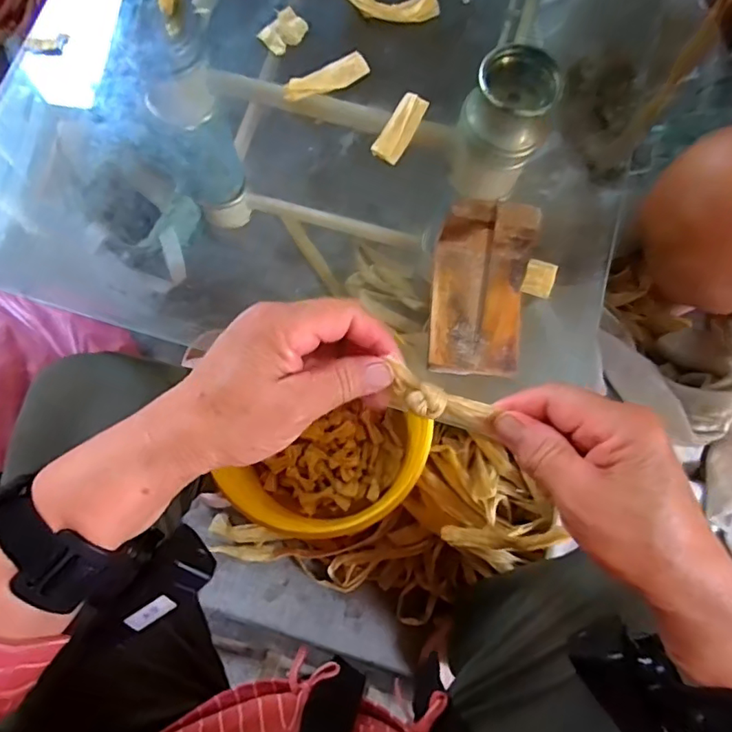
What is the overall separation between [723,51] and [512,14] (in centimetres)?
39.4

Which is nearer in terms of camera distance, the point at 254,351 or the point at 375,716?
the point at 254,351

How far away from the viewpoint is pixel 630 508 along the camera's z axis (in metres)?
0.227

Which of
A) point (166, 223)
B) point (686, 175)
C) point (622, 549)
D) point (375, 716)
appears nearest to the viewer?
point (622, 549)

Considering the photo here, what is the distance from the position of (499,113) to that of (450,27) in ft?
0.263

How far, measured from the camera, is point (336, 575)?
0.751m

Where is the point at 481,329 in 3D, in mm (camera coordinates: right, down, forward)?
(80, -25, 376)

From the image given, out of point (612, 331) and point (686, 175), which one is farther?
point (612, 331)

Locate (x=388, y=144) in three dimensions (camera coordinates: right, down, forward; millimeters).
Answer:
(17, -173, 422)

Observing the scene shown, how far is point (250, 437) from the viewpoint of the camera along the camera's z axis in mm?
244

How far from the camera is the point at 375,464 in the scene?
783mm

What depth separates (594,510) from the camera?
0.758 feet

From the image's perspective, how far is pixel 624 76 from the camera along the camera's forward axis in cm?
85.4

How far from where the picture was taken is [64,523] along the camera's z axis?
24.1cm

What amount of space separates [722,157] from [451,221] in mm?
278

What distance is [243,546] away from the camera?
2.529 feet

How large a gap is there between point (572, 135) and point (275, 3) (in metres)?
0.629

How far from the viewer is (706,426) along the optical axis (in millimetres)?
659

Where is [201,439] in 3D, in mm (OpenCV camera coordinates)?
(-73, 33, 241)

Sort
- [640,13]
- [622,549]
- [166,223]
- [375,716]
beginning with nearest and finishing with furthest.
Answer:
[622,549] < [375,716] < [166,223] < [640,13]

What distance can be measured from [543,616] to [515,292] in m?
0.235

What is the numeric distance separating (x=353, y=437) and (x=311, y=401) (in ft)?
1.726

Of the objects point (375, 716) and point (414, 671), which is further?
point (414, 671)
